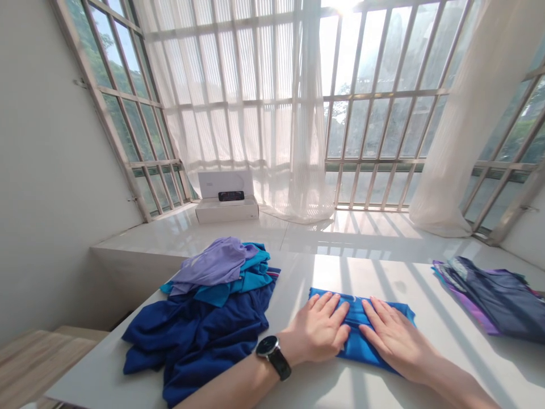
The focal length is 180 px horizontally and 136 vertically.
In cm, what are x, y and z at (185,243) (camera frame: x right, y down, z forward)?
(-74.9, 44.0, 156.1)

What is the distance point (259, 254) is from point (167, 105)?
47.97 inches

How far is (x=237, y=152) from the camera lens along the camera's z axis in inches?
44.48

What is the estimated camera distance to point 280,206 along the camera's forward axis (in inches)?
46.00

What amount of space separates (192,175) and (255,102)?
731 millimetres

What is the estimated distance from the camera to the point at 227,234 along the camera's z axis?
165.9 centimetres

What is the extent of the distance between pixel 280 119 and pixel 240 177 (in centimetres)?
50.9

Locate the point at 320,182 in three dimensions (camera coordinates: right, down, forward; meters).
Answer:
(0.291, -0.180, 1.059)

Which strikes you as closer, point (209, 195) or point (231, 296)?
point (231, 296)

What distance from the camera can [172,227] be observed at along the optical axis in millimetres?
1305

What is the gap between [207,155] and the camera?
47.51 inches

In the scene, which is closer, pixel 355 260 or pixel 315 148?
pixel 355 260

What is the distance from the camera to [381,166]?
1024 millimetres

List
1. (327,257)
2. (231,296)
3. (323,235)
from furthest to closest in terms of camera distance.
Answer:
(323,235)
(327,257)
(231,296)

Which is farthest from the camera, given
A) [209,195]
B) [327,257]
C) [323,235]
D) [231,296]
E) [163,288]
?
[323,235]

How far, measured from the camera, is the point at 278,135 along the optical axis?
101.3 cm

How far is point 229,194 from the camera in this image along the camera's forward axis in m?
1.196

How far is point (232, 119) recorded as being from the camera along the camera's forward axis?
3.403 ft

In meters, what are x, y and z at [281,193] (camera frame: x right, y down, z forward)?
(0.057, -0.096, 1.128)

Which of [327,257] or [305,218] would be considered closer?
[327,257]

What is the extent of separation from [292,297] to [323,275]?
0.126m

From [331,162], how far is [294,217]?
0.511 metres

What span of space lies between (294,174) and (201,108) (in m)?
0.740
